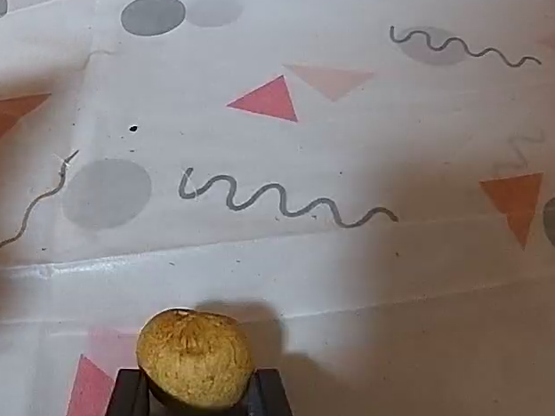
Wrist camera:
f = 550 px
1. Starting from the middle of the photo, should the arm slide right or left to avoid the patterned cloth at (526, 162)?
left
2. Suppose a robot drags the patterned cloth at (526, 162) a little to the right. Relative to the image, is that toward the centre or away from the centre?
away from the centre
